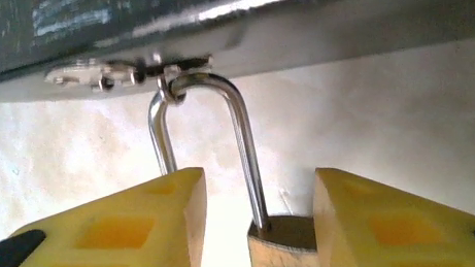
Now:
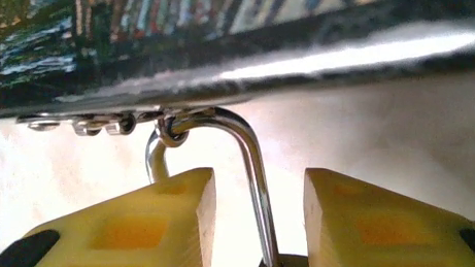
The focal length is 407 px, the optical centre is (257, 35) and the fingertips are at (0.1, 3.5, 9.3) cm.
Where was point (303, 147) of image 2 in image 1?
[281, 122]
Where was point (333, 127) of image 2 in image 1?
[306, 103]
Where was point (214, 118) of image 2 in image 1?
[208, 80]
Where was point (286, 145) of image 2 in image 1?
[267, 121]
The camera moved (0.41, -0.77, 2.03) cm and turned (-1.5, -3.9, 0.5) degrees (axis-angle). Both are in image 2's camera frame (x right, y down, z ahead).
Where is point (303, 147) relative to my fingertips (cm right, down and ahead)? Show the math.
In image 1: (281, 122)
Lens distortion: small
Without the rotation = (281, 122) rotated by (1.5, 3.9, -0.5) degrees = (309, 111)
Parallax in y = 111 - 147 = -36 px
Pixels from centre = 111 - 35 = 76 px
Depth = (focal length * move down - pixels from centre * move ahead) / parallax = (407 * (-0.77) - 76 * 2.03) / (-36) = (-313.39 - 154.28) / (-36) = -467.67 / (-36) = 13.0 cm
Right of the camera = (x - centre x) * depth / focal length = (303 - 257) * 13.0 / 407 = 1.5 cm
Down from the camera = (y - centre y) * depth / focal length = (147 - 35) * 13.0 / 407 = 3.6 cm
Offset = (right, down, depth) - fingertips = (1.5, 3.6, 13.0) - (0.1, 3.5, 9.3) = (1.4, 0.1, 3.7) cm
Between the fingers? no
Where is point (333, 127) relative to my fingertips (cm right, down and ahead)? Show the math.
In image 1: (306, 103)
Lens distortion: small
Without the rotation = (306, 103) rotated by (1.5, 3.9, -0.5) degrees = (335, 92)
Parallax in y = 92 - 127 = -35 px
Pixels from centre = 92 - 35 = 57 px
Depth = (focal length * move down - pixels from centre * move ahead) / parallax = (407 * (-0.77) - 57 * 2.03) / (-35) = (-313.39 - 115.71) / (-35) = -429.1 / (-35) = 12.3 cm
Right of the camera = (x - centre x) * depth / focal length = (333 - 257) * 12.3 / 407 = 2.3 cm
Down from the camera = (y - centre y) * depth / focal length = (127 - 35) * 12.3 / 407 = 2.8 cm
Offset = (right, down, depth) - fingertips = (2.3, 2.8, 12.3) - (0.1, 3.5, 9.3) = (2.2, -0.7, 3.0) cm
Between the fingers? no
